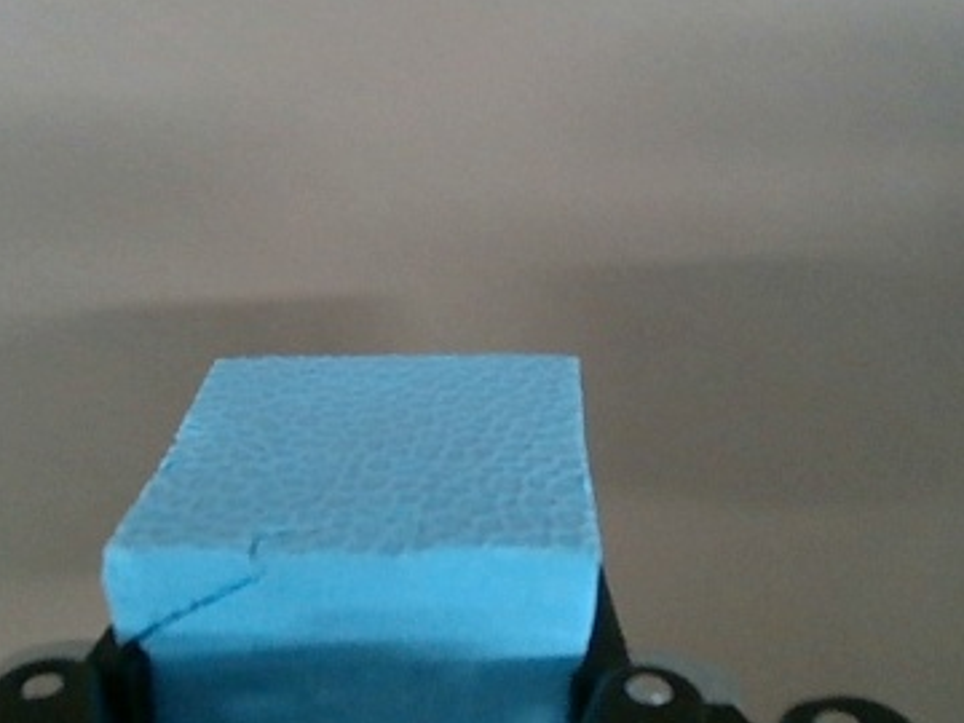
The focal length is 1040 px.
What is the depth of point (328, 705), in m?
0.12
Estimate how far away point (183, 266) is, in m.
0.26
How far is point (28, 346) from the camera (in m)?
0.27
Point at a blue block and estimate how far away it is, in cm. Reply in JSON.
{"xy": [352, 569], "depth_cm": 11.9}
